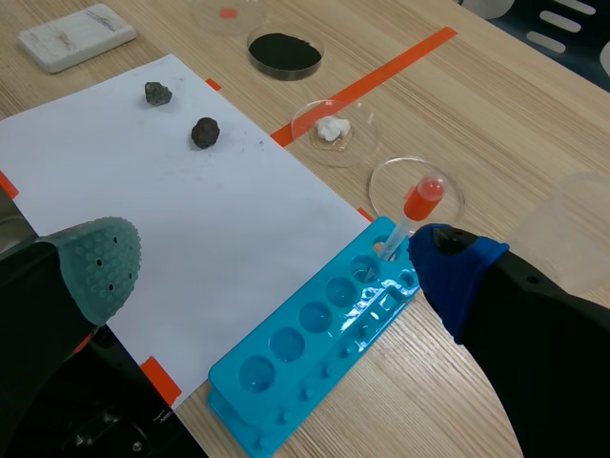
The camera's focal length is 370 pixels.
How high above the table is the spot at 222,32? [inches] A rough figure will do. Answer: Its height is 0 inches.
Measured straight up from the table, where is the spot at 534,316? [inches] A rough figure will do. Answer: Its height is 8 inches.
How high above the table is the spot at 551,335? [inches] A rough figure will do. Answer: It's 9 inches up.
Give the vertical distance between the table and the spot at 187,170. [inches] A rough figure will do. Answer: Its height is 0 inches.
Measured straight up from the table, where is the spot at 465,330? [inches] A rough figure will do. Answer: Its height is 7 inches.
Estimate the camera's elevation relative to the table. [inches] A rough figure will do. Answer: The camera is at 11 inches.
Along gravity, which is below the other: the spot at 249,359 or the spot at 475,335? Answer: The spot at 249,359 is lower.
